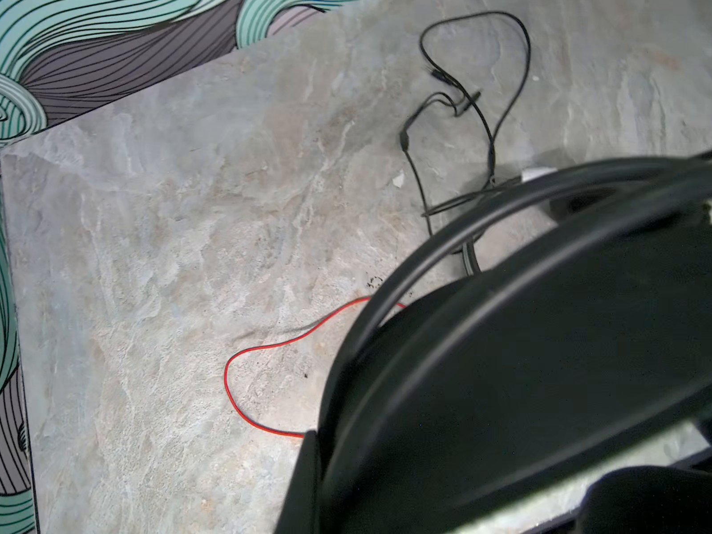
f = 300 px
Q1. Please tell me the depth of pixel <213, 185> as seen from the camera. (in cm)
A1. ~42.0 centimetres.

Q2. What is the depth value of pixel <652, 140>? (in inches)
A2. ~17.6 inches.

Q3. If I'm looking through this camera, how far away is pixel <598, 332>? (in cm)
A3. ~6.9 centimetres.

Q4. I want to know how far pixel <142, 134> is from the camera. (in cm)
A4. ~44.0 centimetres.

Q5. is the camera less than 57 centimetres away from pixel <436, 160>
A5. Yes.

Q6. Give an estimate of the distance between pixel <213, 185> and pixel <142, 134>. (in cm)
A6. ~15.3 centimetres.

